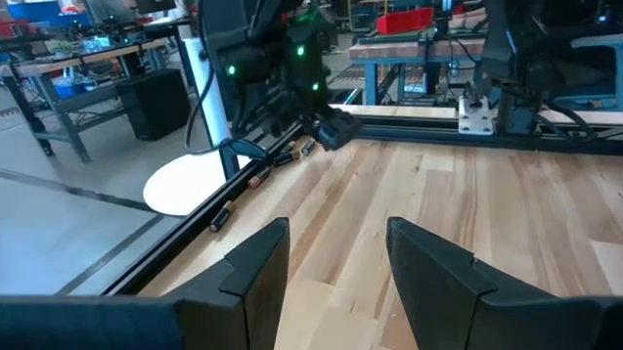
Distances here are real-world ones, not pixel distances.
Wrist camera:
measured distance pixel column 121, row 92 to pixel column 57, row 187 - 1.03m
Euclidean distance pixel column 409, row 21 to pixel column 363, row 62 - 0.42m
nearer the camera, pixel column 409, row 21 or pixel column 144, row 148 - pixel column 409, row 21
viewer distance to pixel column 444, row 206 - 0.38m
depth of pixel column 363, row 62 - 1.51m
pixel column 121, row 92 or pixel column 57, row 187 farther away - pixel column 121, row 92
